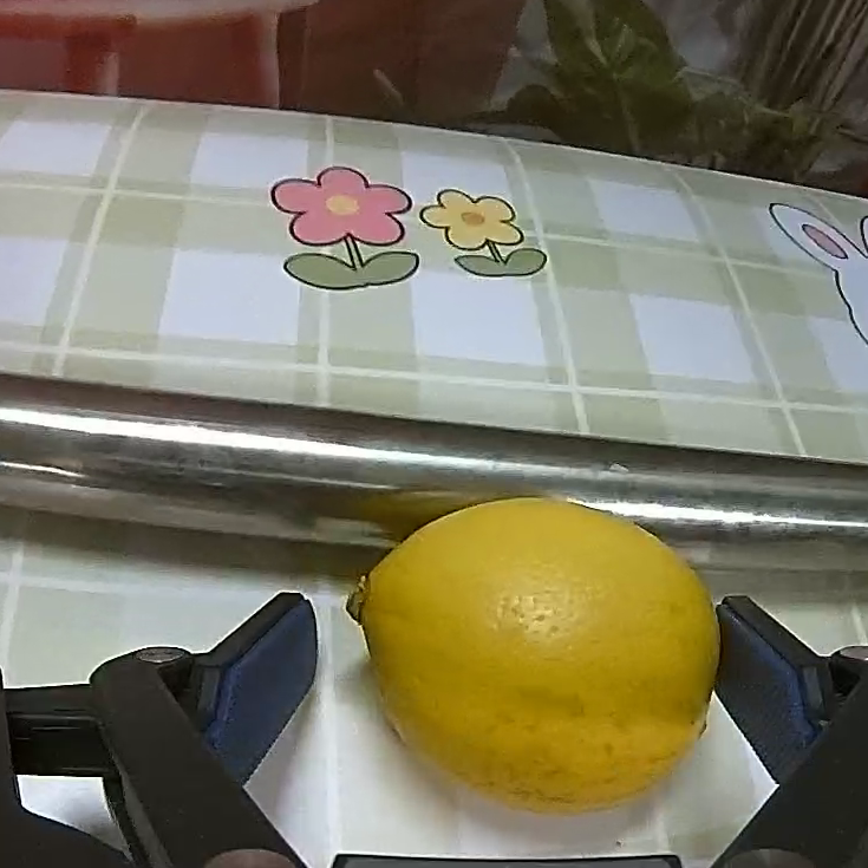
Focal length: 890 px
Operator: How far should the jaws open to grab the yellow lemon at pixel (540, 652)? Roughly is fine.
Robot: 2 inches.
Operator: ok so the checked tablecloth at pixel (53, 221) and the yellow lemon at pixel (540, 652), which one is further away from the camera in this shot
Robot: The checked tablecloth.
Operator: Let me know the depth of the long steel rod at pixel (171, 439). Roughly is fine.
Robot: 6 inches.
